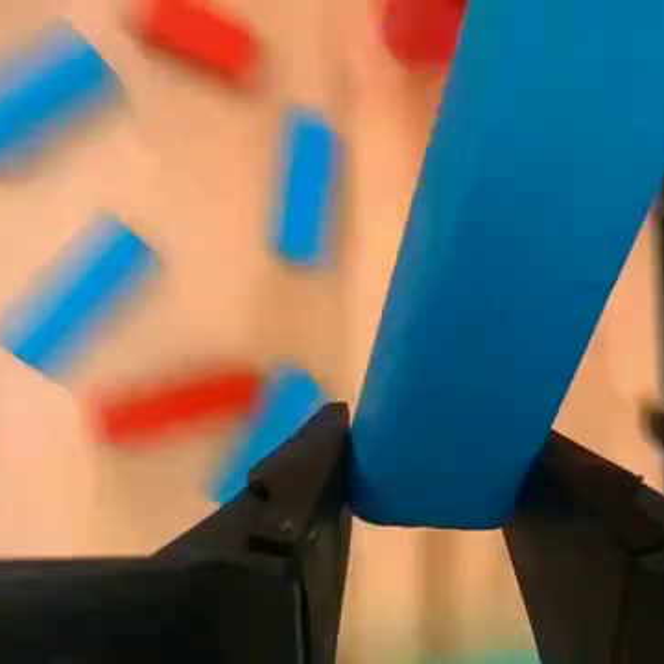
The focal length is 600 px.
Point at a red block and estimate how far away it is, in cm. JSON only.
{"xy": [172, 404], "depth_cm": 28.6}
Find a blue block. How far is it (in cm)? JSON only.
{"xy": [574, 89], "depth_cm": 6.1}
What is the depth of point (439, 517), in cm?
8.8
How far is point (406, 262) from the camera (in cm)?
7.5
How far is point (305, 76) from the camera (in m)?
0.33
